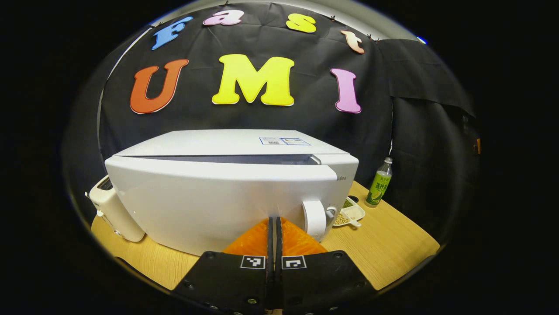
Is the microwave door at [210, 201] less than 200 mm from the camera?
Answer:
Yes
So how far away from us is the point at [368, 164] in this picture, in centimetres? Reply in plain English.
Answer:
The range from the camera to the point at [368, 164] is 68.3 cm.
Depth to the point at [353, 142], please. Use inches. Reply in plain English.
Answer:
Measured from the camera, the point at [353, 142] is 25.6 in away.
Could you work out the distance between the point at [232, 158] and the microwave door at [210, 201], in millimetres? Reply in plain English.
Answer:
From the point at [232, 158] to the microwave door at [210, 201] it is 61 mm.
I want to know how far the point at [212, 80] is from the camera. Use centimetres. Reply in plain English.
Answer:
From the viewpoint of this photo, the point at [212, 80] is 44.5 cm away.
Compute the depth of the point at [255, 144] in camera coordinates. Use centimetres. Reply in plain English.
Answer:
From the viewpoint of this photo, the point at [255, 144] is 20.1 cm away.
